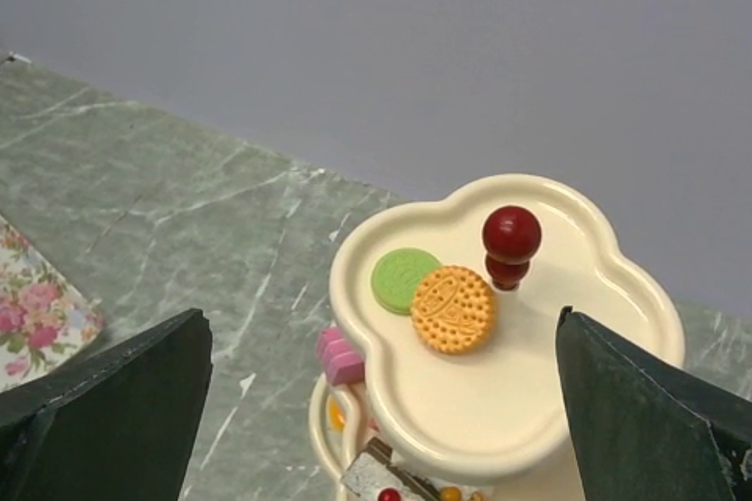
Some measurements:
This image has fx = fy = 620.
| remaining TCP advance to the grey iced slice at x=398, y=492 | 1.6 in. |
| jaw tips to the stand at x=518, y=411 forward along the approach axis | 2.4 in. |
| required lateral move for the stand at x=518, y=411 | Right. |
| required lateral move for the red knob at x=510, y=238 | Right. |
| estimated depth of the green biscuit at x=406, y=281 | 14.5 in. |
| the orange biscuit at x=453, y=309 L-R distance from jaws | 1.2 in to the right. |
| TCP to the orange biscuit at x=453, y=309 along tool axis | 4.3 in. |
